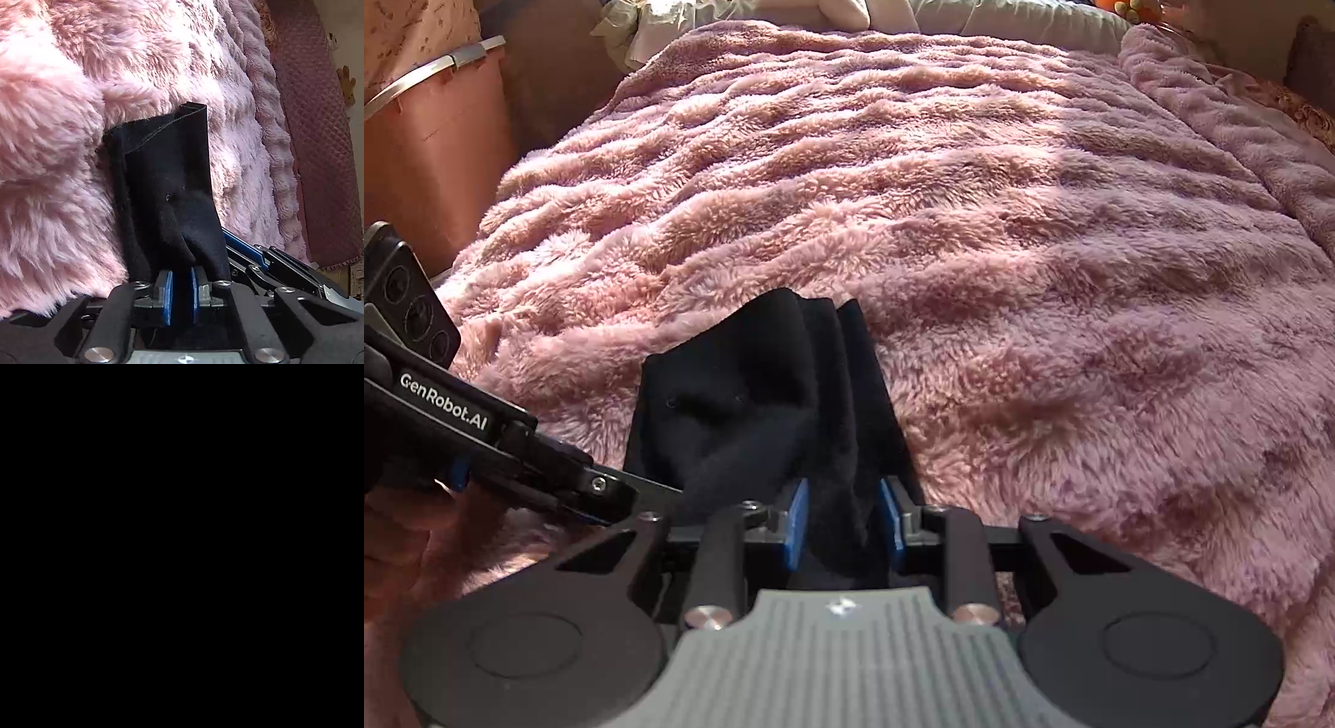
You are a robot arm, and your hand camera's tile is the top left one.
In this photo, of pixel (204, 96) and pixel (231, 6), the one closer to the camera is pixel (204, 96).
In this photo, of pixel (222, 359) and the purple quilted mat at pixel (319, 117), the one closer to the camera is pixel (222, 359).
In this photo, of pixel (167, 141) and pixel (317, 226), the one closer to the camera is pixel (167, 141).
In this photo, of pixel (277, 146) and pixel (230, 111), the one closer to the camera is pixel (230, 111).
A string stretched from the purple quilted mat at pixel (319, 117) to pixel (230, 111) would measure 165.2 centimeters.
